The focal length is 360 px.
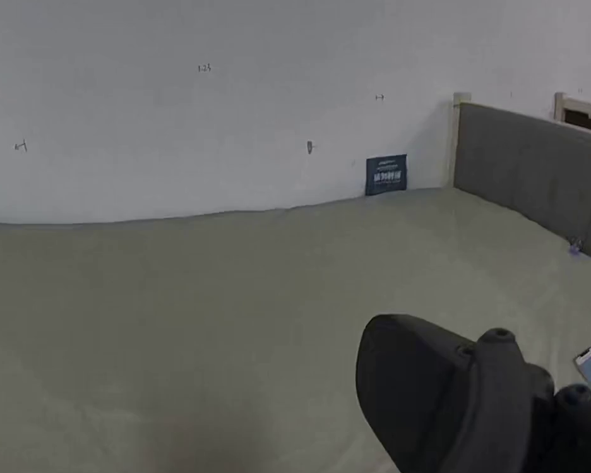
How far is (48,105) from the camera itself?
86.2cm

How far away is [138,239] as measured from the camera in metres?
0.948

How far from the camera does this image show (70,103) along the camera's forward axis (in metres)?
0.884

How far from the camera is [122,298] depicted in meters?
0.697

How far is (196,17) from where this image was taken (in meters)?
0.897

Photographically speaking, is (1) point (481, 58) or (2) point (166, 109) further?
(1) point (481, 58)

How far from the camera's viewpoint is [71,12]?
757 mm

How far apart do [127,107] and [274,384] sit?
0.882 meters

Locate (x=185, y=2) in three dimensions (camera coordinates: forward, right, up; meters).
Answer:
(0.865, -0.290, 0.690)

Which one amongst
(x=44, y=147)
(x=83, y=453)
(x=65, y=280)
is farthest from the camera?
(x=44, y=147)

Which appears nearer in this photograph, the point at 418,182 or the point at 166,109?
the point at 166,109

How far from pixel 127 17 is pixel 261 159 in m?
0.625

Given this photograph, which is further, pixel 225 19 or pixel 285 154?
pixel 285 154

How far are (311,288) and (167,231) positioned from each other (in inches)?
18.90

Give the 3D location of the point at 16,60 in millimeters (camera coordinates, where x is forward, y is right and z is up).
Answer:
(759, -836, 523)

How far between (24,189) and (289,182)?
918 millimetres

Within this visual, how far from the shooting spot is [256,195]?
1212 mm

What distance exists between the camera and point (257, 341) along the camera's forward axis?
2.085ft

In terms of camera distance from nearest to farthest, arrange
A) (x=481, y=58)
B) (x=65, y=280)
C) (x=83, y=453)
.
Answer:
(x=83, y=453) → (x=65, y=280) → (x=481, y=58)

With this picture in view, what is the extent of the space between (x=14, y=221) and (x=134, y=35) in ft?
2.588

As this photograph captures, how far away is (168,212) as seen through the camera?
1140mm

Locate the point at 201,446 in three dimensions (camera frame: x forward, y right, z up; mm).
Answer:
(437, -101, -291)

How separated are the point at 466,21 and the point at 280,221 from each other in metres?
1.082
